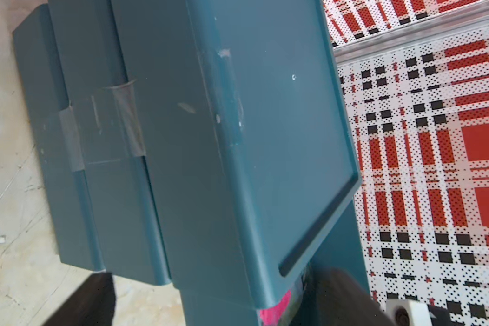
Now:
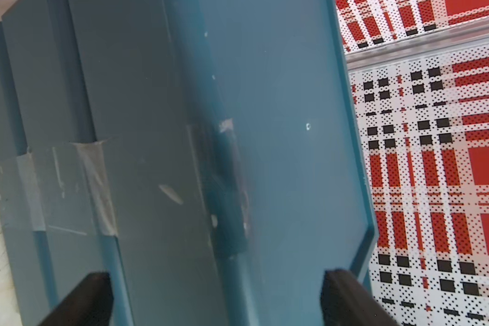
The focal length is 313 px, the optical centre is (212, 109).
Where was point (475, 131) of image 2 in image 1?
[467, 111]
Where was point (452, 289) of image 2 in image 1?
[449, 260]
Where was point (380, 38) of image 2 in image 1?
[375, 28]
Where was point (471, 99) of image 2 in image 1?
[462, 81]
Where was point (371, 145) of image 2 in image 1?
[370, 130]
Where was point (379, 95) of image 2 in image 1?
[376, 82]
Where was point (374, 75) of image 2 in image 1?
[371, 64]
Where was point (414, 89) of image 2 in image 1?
[409, 75]
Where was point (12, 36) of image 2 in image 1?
[57, 12]
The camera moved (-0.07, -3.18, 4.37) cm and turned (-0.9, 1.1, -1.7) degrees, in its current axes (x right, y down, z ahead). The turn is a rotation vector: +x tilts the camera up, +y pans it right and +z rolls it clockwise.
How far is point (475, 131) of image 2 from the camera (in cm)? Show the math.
Same point in image 1: (467, 111)
Lens distortion: small
With the camera's turn undone = (467, 111) rotated by (0.9, -1.1, 1.7) degrees = (457, 113)
Disparity in x = 457 − 475 = -18 px
Pixels from centre = 457 − 212 = 245 px
Depth = (focal length × move right − pixels from centre × move ahead) / disparity = (313 × (-0.07) − 245 × 4.37) / (-18) = (-21.91 − 1070.65) / (-18) = -1092.56 / (-18) = 60.7 cm
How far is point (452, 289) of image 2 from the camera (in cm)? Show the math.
Same point in image 1: (449, 260)
Lens distortion: small, but non-square pixels can throw off triangulation
Depth ≈ 56.3 cm
